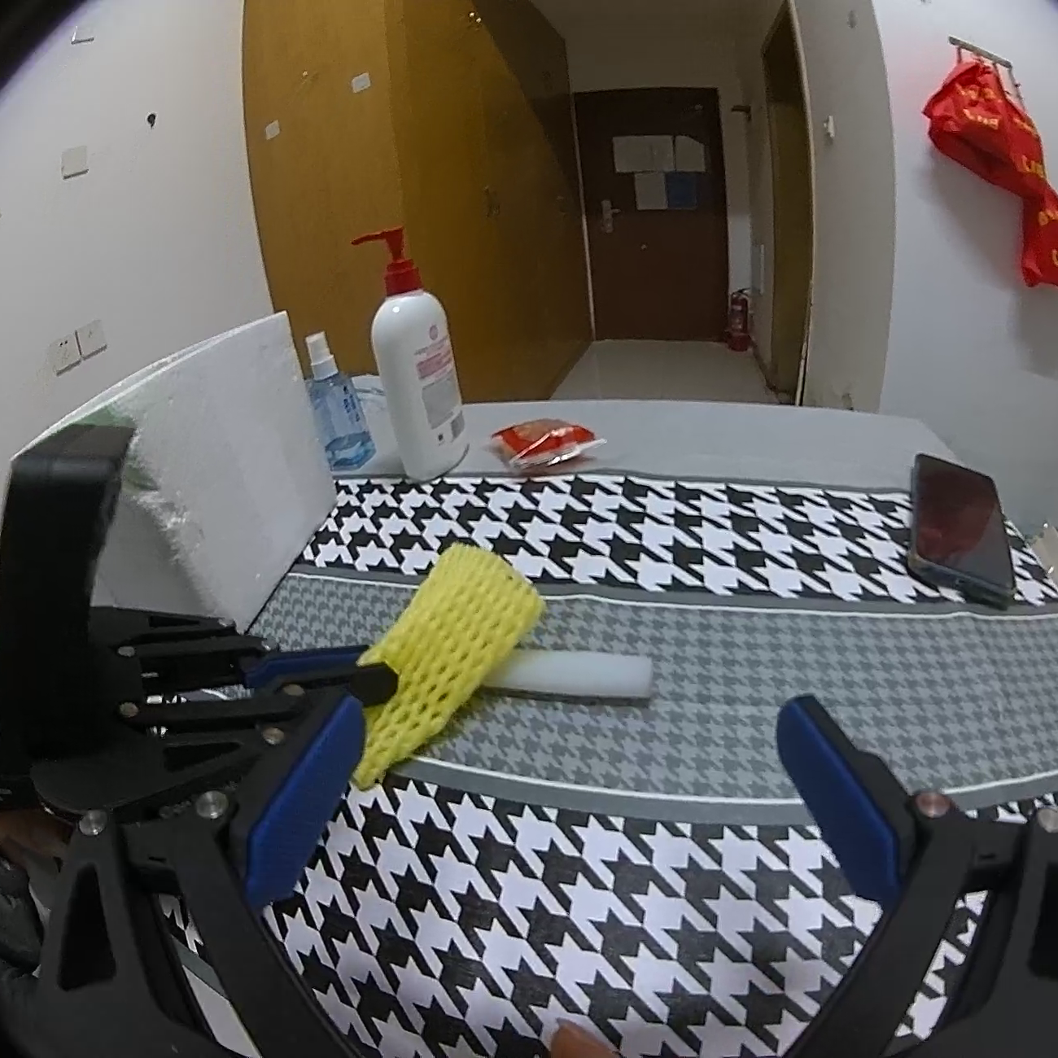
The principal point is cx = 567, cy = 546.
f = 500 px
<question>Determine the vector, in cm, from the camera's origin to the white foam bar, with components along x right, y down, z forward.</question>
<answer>(0.5, 4.9, 20.1)</answer>
